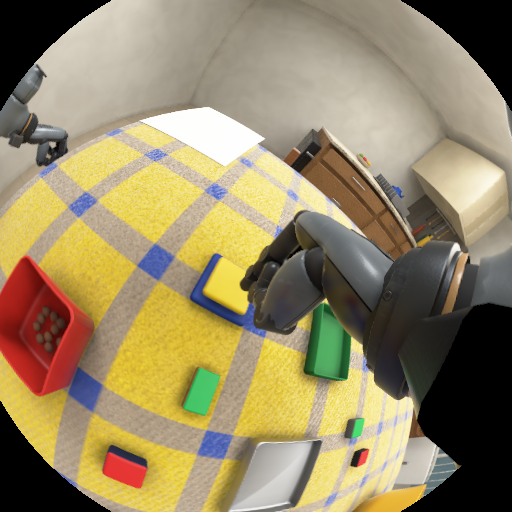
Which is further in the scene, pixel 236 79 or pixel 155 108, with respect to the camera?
pixel 236 79

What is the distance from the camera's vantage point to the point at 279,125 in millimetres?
2325

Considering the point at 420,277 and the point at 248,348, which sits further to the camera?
the point at 248,348

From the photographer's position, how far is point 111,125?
1141 millimetres

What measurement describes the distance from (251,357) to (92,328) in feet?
0.639

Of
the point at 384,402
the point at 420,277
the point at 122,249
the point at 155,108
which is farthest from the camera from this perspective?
the point at 155,108

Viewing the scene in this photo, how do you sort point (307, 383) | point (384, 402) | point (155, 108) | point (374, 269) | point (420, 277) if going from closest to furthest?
point (420, 277) → point (374, 269) → point (307, 383) → point (384, 402) → point (155, 108)

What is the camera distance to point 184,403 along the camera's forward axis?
12.8 centimetres

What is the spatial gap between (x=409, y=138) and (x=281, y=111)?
219.5 centimetres

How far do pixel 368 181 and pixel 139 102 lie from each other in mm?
2841

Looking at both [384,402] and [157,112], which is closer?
[384,402]

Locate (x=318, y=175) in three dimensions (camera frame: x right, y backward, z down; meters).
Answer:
(0.540, -1.356, -0.695)

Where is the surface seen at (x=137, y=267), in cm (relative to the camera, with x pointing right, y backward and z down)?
(-14.6, -18.5, 1.4)

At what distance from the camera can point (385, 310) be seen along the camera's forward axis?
0.044 metres

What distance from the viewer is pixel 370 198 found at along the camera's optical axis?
132.6 cm

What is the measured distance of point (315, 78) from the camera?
5.125 ft

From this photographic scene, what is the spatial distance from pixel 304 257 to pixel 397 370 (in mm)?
70

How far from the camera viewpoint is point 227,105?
7.279 ft

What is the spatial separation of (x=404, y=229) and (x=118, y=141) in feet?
7.030

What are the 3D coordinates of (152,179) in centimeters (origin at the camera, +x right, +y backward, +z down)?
(-18.2, -25.5, -13.5)

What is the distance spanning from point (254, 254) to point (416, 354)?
281mm

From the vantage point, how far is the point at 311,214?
0.114m

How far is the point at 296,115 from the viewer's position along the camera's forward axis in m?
2.123
